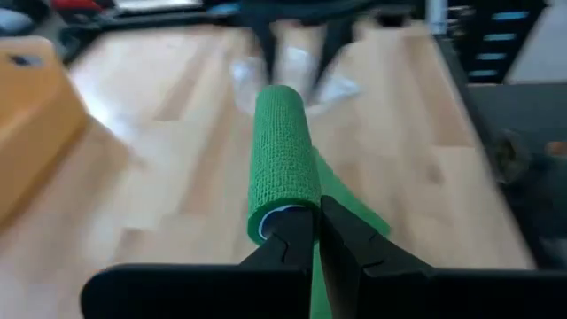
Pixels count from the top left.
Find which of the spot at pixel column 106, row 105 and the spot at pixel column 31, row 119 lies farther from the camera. the spot at pixel column 106, row 105
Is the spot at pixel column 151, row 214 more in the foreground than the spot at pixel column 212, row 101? yes
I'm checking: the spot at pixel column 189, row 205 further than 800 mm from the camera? no
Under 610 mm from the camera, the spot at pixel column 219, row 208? yes
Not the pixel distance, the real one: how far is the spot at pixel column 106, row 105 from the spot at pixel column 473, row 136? 567 mm
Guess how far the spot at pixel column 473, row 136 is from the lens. 355 mm
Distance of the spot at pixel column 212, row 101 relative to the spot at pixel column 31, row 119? 234 mm
